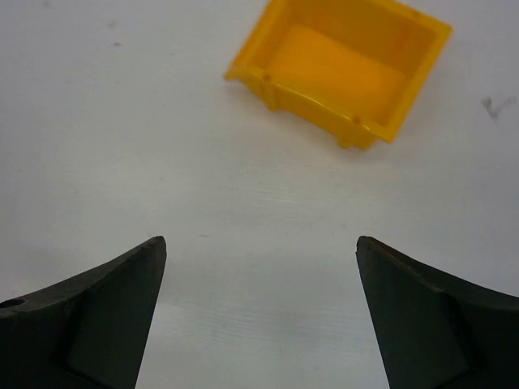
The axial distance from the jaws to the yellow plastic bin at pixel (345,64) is 266 mm.
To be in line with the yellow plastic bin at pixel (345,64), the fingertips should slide 90 mm right.
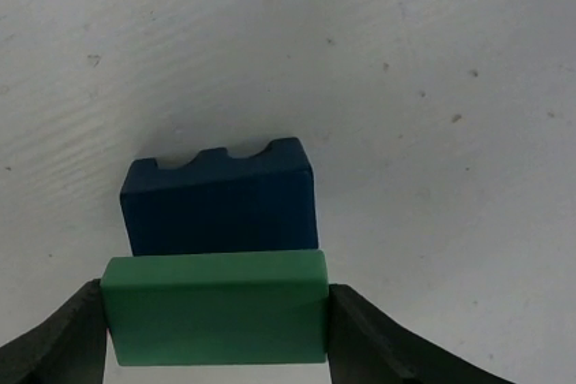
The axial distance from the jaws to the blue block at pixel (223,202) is 22 mm.
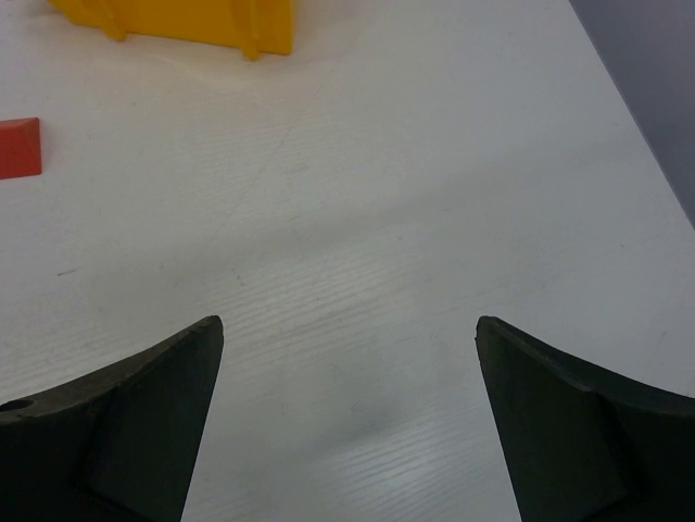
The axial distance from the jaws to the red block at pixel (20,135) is 130 mm.
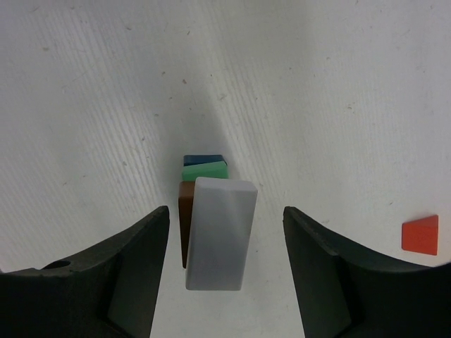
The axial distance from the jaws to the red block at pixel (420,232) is 41 mm.
